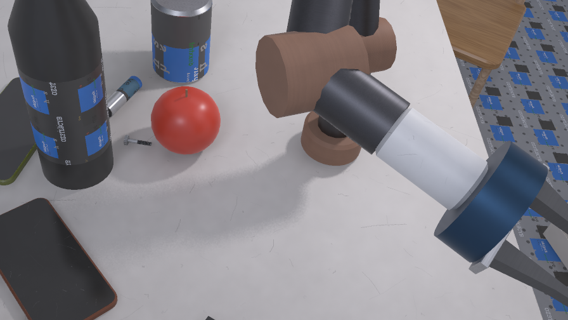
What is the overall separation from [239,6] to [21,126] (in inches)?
15.17

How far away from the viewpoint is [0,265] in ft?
1.83

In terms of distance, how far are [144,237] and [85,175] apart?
94 mm

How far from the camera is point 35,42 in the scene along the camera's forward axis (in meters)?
0.50

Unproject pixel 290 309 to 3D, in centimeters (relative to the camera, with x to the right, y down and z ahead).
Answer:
(0.6, 14.5, 57.7)

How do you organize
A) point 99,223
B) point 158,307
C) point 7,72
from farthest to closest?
point 7,72
point 99,223
point 158,307

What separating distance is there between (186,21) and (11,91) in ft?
0.74

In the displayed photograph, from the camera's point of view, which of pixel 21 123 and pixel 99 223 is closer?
pixel 99 223

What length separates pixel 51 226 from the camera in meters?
0.59

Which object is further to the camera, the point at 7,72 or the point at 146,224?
the point at 7,72

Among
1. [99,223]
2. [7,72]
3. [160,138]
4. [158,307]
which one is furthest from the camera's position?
[7,72]

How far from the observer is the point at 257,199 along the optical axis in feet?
2.18

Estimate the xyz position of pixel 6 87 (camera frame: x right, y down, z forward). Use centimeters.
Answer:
(-33.6, -8.8, 71.9)

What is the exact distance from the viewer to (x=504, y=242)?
1.251 feet

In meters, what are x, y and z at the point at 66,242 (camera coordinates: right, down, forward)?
(-0.214, 0.081, 0.585)

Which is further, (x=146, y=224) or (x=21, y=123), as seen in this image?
(x=21, y=123)

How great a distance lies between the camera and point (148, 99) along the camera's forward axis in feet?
2.46

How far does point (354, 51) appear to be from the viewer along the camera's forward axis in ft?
1.32

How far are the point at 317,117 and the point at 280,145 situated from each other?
0.185 ft

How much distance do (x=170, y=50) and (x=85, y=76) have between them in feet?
0.68

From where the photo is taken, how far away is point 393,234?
65.6 cm

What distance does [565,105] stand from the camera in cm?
238.8

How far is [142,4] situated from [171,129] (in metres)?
0.33
